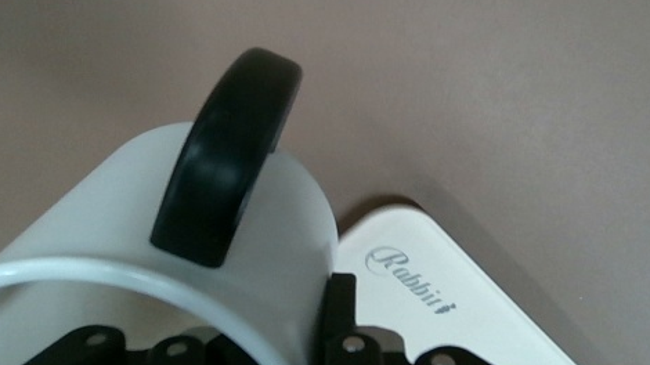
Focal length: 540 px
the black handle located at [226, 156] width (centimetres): 1.6
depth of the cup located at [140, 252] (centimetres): 10.4
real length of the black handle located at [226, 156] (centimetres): 4.9
